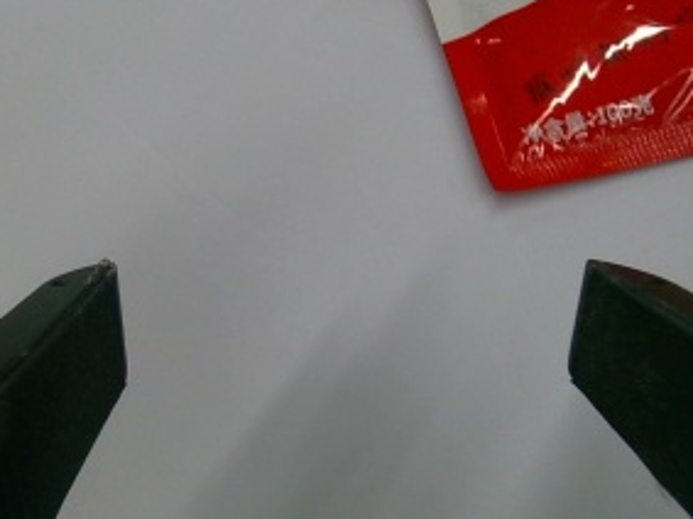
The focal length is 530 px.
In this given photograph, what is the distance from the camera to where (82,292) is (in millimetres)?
80

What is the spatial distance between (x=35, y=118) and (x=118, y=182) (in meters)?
0.059

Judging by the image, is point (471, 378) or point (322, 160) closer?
point (471, 378)

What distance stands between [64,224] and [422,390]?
0.451ft

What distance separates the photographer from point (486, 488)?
0.441 feet

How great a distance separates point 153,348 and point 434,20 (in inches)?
6.21

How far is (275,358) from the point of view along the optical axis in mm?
154

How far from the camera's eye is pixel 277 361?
0.504 ft

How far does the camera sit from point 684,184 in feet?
0.545

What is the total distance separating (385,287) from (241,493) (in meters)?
0.070

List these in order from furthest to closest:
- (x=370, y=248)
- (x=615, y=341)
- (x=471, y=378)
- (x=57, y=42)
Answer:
1. (x=57, y=42)
2. (x=370, y=248)
3. (x=471, y=378)
4. (x=615, y=341)

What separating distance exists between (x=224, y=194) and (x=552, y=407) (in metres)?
0.120

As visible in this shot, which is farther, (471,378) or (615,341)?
(471,378)

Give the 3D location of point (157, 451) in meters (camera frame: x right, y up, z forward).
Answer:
(-0.053, -0.054, 0.145)

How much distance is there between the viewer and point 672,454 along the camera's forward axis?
8.1cm

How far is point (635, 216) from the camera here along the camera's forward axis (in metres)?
0.163

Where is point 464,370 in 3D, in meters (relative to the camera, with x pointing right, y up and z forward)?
(0.031, -0.030, 0.148)

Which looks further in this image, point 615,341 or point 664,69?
point 664,69

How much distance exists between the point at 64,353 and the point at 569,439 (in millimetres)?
120

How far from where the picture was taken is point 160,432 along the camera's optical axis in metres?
0.147

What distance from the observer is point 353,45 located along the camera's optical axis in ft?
0.681

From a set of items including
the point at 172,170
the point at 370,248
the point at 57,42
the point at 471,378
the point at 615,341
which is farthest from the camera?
the point at 57,42

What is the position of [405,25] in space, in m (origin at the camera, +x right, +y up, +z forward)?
(0.022, 0.091, 0.209)
